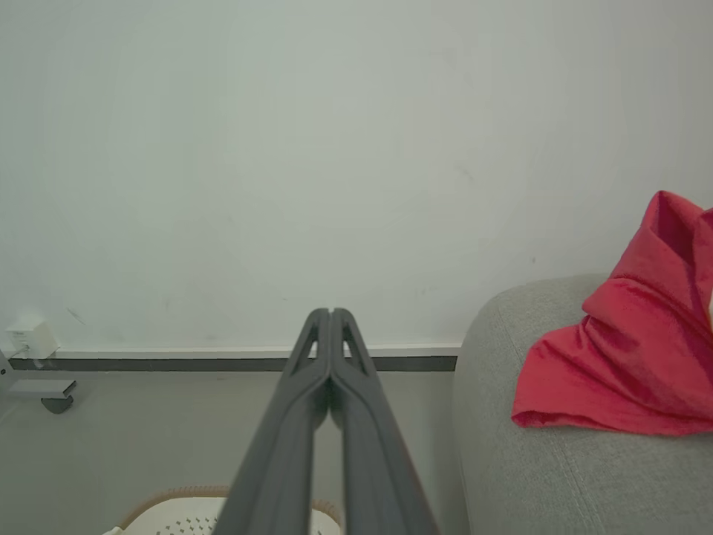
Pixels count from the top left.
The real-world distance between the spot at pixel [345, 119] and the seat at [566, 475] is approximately 0.553 m.
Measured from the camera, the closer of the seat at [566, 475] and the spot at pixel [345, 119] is the seat at [566, 475].
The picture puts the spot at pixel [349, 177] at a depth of 0.642 m.
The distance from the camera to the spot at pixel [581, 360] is 0.288 m.
